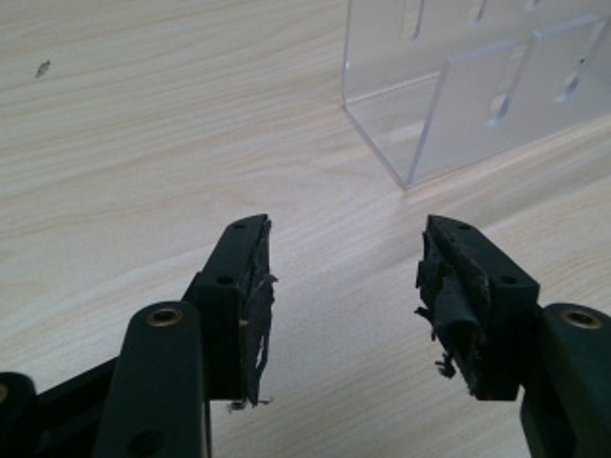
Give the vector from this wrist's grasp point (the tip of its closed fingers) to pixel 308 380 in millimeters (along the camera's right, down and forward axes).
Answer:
(-11, 46, 32)

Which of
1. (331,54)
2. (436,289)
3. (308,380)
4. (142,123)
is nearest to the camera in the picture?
(436,289)

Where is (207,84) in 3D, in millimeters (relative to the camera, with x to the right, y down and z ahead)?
(-55, -80, 232)

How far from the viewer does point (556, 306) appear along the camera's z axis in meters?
0.071

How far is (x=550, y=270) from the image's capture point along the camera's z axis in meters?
0.169

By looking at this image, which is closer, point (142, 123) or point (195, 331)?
point (195, 331)

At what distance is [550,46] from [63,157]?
21.6 centimetres

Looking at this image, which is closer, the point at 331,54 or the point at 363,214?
the point at 363,214

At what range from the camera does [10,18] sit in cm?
26.8

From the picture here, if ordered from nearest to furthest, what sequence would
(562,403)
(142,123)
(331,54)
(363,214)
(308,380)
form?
(562,403), (308,380), (363,214), (142,123), (331,54)

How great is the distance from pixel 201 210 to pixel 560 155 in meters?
0.177

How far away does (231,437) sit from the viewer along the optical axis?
13.6 cm

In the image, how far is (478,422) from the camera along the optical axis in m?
0.138

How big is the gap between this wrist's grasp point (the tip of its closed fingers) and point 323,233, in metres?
0.066

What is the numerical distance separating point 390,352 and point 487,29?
18.0 centimetres

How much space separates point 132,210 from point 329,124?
104 millimetres

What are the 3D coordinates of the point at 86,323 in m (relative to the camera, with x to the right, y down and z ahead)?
(-0.083, 0.036, 0.157)

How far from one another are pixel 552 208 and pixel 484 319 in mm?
138

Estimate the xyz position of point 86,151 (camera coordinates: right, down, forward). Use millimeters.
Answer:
(-107, -38, 205)

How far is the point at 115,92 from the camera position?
0.750ft

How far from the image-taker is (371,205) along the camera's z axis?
187mm

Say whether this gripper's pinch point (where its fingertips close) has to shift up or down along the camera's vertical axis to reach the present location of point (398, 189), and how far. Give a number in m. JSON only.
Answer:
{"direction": "up", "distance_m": 0.026}

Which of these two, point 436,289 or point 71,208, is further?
point 71,208

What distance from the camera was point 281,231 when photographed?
179 millimetres

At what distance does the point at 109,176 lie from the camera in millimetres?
196

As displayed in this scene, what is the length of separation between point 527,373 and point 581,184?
0.158 metres

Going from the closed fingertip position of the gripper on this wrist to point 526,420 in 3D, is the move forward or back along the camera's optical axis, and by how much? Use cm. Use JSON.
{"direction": "back", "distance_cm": 4.0}
